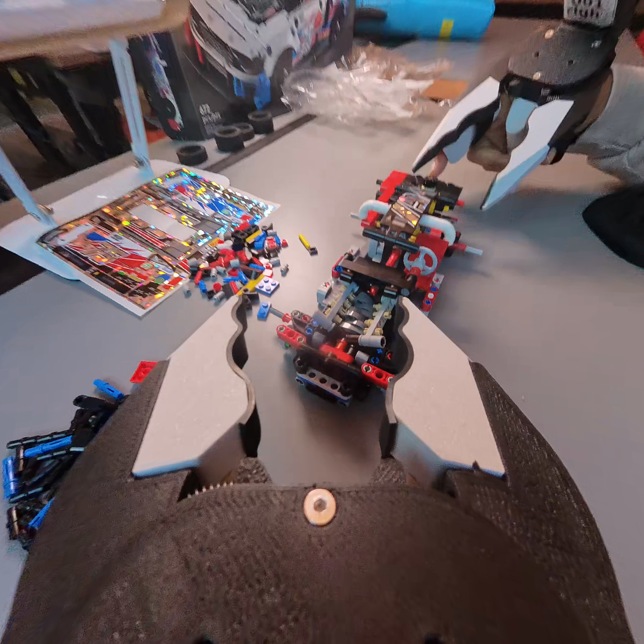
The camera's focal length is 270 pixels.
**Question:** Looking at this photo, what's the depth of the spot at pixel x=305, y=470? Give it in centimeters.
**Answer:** 15.8 cm

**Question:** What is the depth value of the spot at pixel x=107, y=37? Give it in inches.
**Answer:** 9.1 in

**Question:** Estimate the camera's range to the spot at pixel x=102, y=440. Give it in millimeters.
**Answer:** 65 mm

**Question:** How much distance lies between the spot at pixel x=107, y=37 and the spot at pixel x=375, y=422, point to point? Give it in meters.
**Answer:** 0.384 m

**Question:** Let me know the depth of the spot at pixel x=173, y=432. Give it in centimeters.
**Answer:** 6.7 cm

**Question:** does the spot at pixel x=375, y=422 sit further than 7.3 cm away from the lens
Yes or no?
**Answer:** Yes

